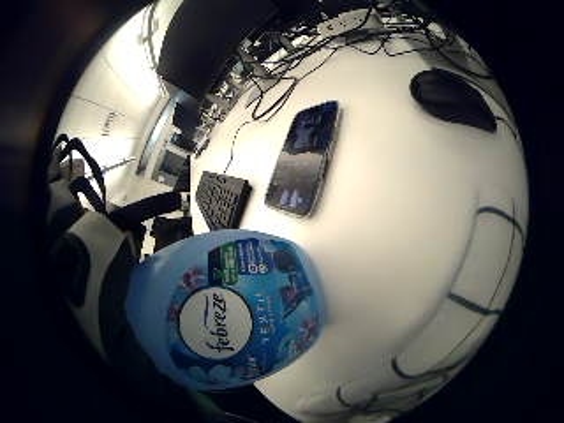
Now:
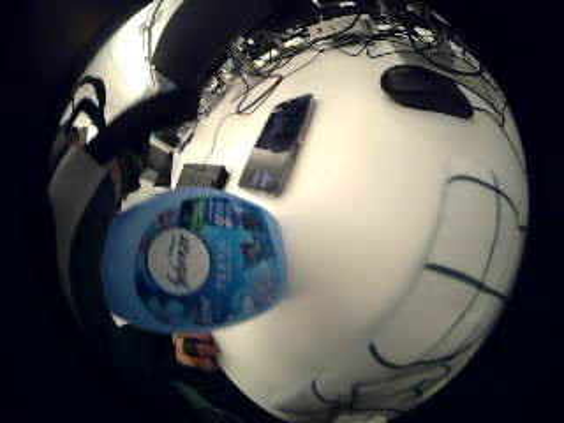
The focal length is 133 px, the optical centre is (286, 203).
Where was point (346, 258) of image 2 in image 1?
[379, 285]
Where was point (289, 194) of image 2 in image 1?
[322, 218]
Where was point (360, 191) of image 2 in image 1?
[396, 218]
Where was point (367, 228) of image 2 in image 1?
[401, 257]
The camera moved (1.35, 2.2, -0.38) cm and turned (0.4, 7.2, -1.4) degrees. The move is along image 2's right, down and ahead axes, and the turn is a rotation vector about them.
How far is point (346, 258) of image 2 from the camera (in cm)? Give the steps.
In image 1: (379, 285)
Lens distortion: too large to triangulate
Depth by eye ≈ 8.1 cm
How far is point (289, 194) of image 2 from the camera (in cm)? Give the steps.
In image 1: (322, 218)
Lens distortion: small
Without the rotation = (322, 218) rotated by (-0.4, -7.2, 1.4) degrees = (304, 219)
Shift in y = 219 - 194 = 25 px
Pixels from centre = 219 - 203 = 16 px
Depth = (focal length * move down - pixels from centre * move ahead) / shift = (133 * 2.2 - 16 * (-0.38)) / 25 = (292.6 - (-6.08)) / 25 = 298.68 / 25 = 11.9 cm
